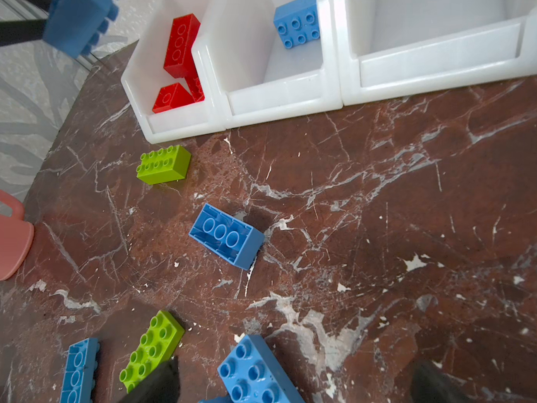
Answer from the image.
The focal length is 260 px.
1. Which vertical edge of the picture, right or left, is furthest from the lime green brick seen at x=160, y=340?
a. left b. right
b. right
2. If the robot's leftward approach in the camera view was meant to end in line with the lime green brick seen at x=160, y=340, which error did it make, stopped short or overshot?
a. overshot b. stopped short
b. stopped short
